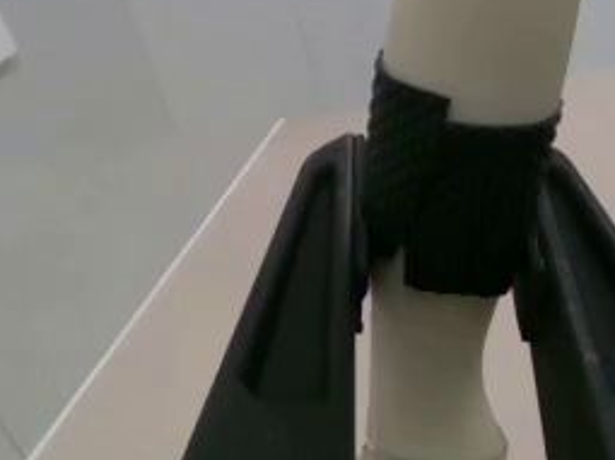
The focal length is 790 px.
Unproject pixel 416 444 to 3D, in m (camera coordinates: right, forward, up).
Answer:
(0.016, 0.118, -0.032)

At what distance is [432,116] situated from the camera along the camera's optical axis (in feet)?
0.30

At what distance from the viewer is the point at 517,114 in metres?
0.09

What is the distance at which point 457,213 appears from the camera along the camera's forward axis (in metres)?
0.10

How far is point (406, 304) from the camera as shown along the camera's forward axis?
4.18 inches

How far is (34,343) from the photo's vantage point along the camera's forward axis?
0.70 metres

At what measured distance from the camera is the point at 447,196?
96mm

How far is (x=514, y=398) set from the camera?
60.9cm

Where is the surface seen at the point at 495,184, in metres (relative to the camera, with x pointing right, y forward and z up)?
(0.023, 0.095, 0.006)

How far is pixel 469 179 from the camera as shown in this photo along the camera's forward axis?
95 mm

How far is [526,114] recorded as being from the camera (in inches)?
3.59
